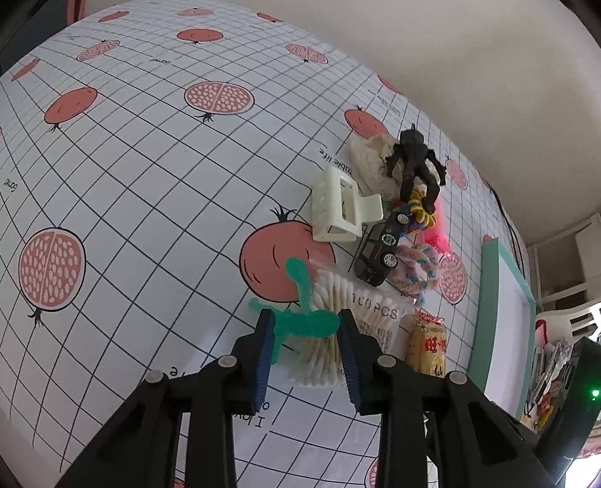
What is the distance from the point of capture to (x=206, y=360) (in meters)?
0.123

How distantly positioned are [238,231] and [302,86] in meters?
0.212

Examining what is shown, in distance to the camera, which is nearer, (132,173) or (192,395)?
(192,395)

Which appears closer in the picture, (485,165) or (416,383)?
(416,383)

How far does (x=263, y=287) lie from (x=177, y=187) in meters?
0.094

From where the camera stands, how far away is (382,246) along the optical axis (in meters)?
0.168

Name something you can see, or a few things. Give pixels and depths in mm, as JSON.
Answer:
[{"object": "counter", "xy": [147, 173], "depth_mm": 147}]

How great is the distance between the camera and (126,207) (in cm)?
13.3

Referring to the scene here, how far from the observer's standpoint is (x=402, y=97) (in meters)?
0.366

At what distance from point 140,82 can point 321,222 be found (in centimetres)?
24.0

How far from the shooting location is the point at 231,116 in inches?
7.62

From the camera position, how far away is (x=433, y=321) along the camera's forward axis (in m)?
0.174

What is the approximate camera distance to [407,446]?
3.9cm

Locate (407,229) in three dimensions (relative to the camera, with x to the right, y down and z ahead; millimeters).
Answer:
(95, -14, 200)

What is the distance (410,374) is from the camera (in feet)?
0.215

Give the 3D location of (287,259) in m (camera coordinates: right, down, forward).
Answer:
(-0.009, 0.010, 0.166)

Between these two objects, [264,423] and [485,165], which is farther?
[485,165]

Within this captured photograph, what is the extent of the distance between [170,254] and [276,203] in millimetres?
84
